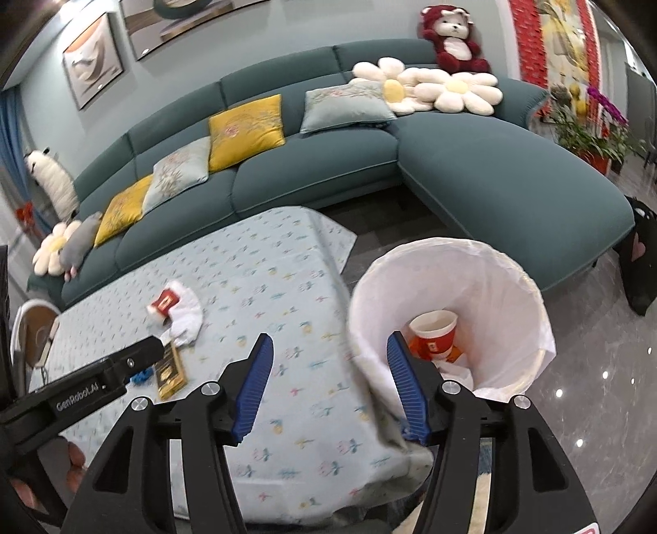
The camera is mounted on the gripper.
**Question:** How much greater is the camera distance to the point at column 466, row 196 than to the red paper cup at column 433, row 330? Roughly is fine. Reply in plain English.
**Answer:** Something like 6 inches.

**Question:** So how far is the lined bin at column 451, row 312 from the red paper cup at column 433, row 330? Roughly is fine. Reply in plain English.
**Answer:** About 2 inches apart.

**Question:** How far back from the lens is the lined bin at column 451, row 312? Roughly is fine. Reply in plain English.
**Answer:** Close to 16 inches.

**Question:** Depth-wise, the point at column 287, row 211 or the point at column 318, row 311: which comes first? Reply in plain English.
**Answer:** The point at column 318, row 311.

**Question:** How far into the scene is the point at column 379, row 65, counting from the camera? Roughly is fine. Reply in plain English.
**Answer:** Depth: 44 inches.

**Question:** Which object has the greater depth, the point at column 356, row 124 or the point at column 287, row 97? Reply in plain English.
**Answer:** The point at column 287, row 97 is further.

**Question:** Work out how far the point at column 163, row 325 is from the camera's viewpoint. Roughly is fine. Reply in plain English.
**Answer:** Estimated at 16 inches.

**Question:** If I drew a straight line from the point at column 163, row 325 to the point at column 466, row 196, how long would it be? Roughly is fine. Reply in plain English.
**Answer:** Approximately 30 inches.

